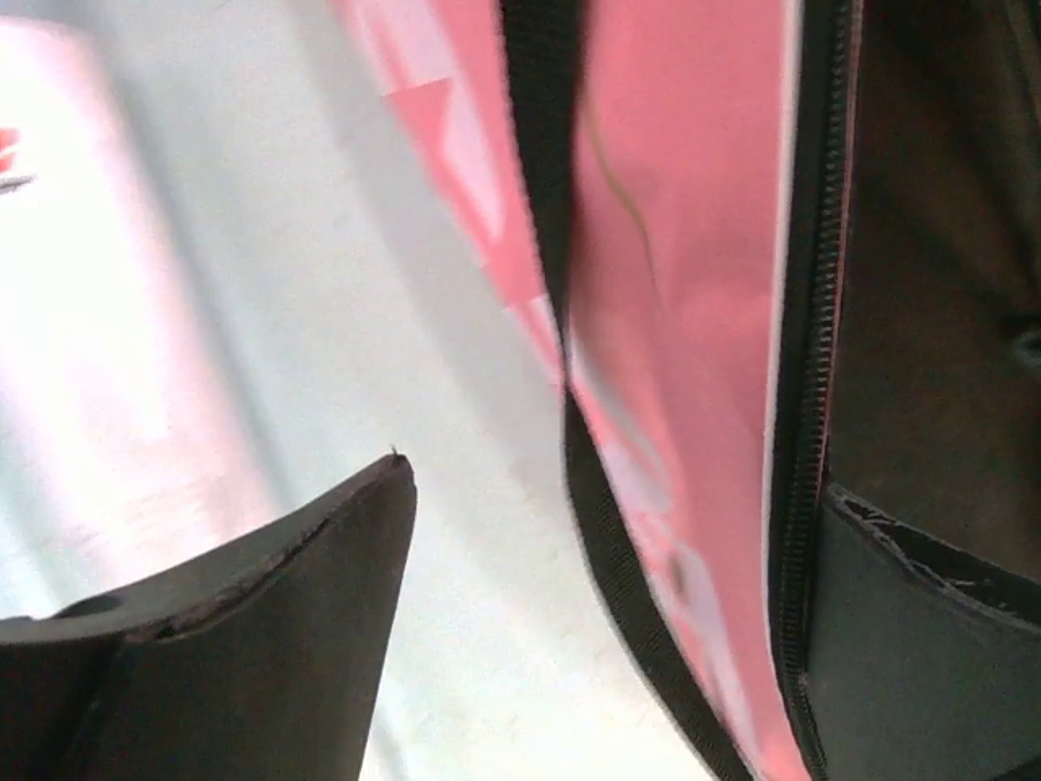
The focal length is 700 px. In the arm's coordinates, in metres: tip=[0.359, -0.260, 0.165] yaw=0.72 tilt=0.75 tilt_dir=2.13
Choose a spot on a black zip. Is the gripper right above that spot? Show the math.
Black zip: pixel (786, 541)
Spot straight below the gripper: (540, 381)
Offset right in the picture ≈ 0.029 m
Offset up in the picture ≈ -0.004 m
Picture right, in the arm's axes = (cos(yaw), sin(yaw)) = (cos(0.72), sin(0.72)) = (0.752, 0.659)
Picture up, in the arm's axes = (-sin(yaw), cos(yaw)) = (-0.659, 0.752)
Move = offset right × picture right + offset up × picture up = 0.029 × (0.752, 0.659) + (-0.004) × (-0.659, 0.752) = (0.024, 0.016) m
Target = tip + move = (0.359, -0.260) + (0.024, 0.016) = (0.383, -0.244) m
Length of the move = √(0.024² + 0.016²) = 0.029 m
Lined up (within 0.02 m)? 0.029 ≥ 0.02, so no
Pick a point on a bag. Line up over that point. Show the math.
Bag: pixel (814, 277)
Spot straight below the gripper: (540, 381)
Offset right in the picture ≈ 0.028 m
Offset up in the picture ≈ 0.041 m
Picture right, in the arm's axes = (cos(yaw), sin(yaw)) = (cos(0.72), sin(0.72)) = (0.752, 0.659)
Picture up, in the arm's axes = (-sin(yaw), cos(yaw)) = (-0.659, 0.752)
Move = offset right × picture right + offset up × picture up = 0.028 × (0.752, 0.659) + 0.041 × (-0.659, 0.752) = (-0.006, 0.049) m
Target = tip + move = (0.359, -0.260) + (-0.006, 0.049) = (0.353, -0.211) m
Length of the move = √((-0.006)² + 0.049²) = 0.049 m
Lined up to begin with (within 0.02 m)? 0.049 ≥ 0.02, so no
